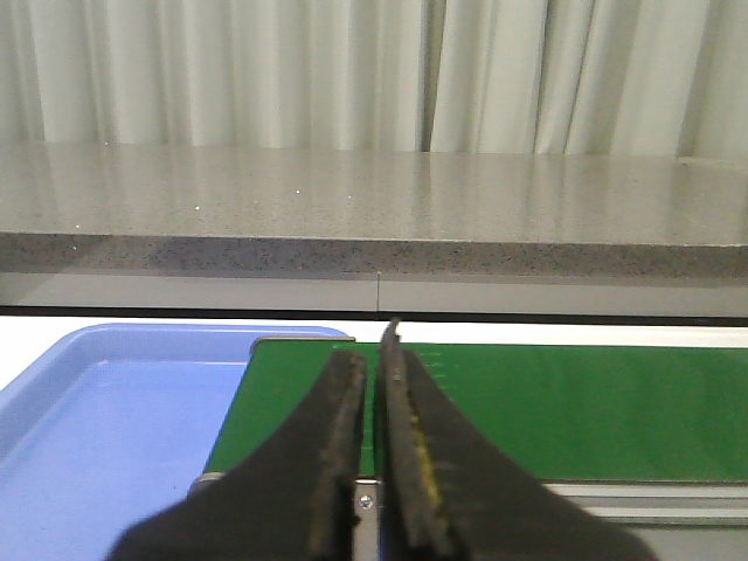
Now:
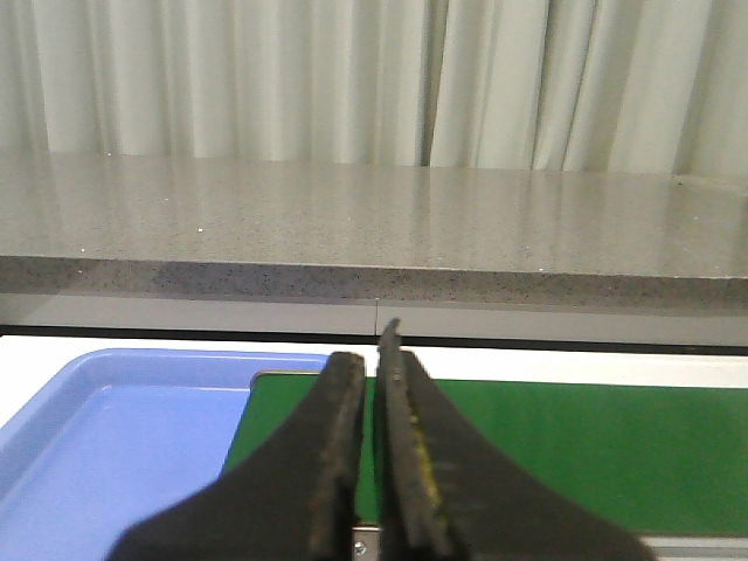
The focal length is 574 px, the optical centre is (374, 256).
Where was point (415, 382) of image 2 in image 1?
on the gripper
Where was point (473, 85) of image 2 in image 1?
[473, 69]
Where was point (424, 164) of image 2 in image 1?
[425, 149]
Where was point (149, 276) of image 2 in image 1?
[145, 252]
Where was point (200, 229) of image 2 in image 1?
[197, 208]
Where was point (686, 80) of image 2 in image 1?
[689, 59]
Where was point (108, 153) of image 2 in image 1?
[105, 143]
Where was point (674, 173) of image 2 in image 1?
[678, 155]
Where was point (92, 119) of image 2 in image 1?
[89, 109]
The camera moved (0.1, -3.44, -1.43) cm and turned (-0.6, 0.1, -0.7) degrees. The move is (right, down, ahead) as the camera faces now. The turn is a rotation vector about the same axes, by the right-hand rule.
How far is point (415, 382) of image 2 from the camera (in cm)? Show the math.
Same point in image 1: it moves with the camera, so can't triangulate
Depth ~ 9.7 cm
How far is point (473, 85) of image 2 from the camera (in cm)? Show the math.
Same point in image 1: (473, 69)
Lens distortion: small
Without the rotation = (473, 69) rotated by (0.6, -0.1, 0.7) degrees = (475, 64)
Disparity in y = 64 - 85 = -21 px
Pixels from centre = 64 - 256 = -192 px
Depth = (focal length * move down - pixels from centre * move ahead) / disparity = (574 * (-3.44) - (-192) * (-1.43)) / (-21) = (-1974.56 - 274.56) / (-21) = -2249.12 / (-21) = 107.1 cm
